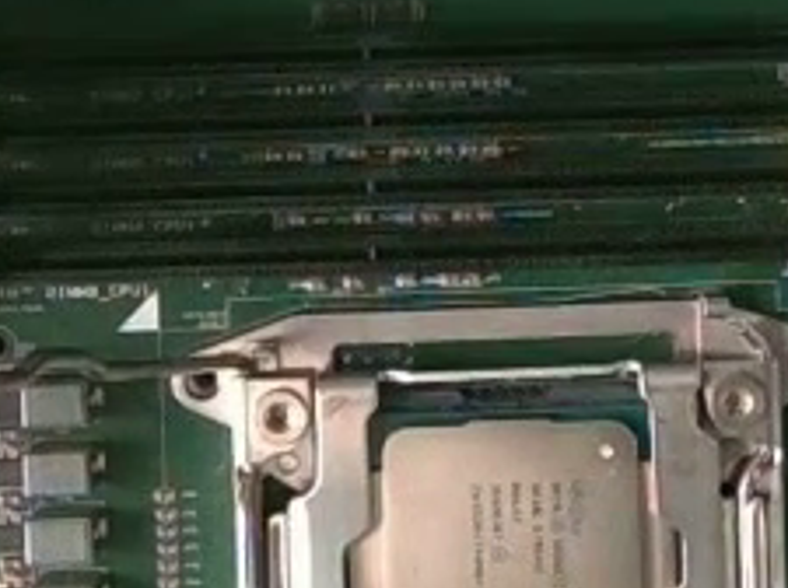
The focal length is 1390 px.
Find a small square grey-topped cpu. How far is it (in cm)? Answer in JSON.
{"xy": [506, 519], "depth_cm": 20.8}
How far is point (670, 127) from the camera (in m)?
0.215
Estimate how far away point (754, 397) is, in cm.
21.0
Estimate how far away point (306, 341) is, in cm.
21.4
